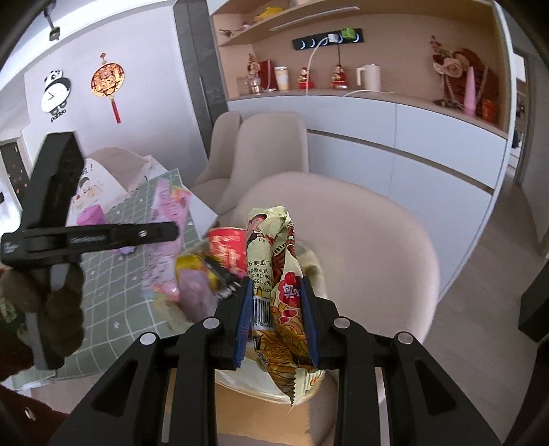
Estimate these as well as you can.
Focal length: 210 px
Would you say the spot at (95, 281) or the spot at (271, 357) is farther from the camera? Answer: the spot at (95, 281)
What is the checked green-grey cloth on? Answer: The table
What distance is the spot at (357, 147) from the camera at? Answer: 795 mm
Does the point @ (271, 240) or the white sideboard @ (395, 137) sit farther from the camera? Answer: the white sideboard
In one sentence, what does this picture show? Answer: A robot gripper is holding a crumpled, colourful wrapper near a table and beige chairs, with another black robot arm at the left.
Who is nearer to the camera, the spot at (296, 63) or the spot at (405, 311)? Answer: the spot at (405, 311)
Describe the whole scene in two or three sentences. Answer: A dark gripper holds a crumpled, colourful wrapper in a dining area, in front of a bowl of packaged items. Another black robot arm is at the left beside a table with a checked green-grey cloth, and beige chairs stand around it. Behind them is a curved white cabinet with a wooden recess holding cups, small figures and other items.
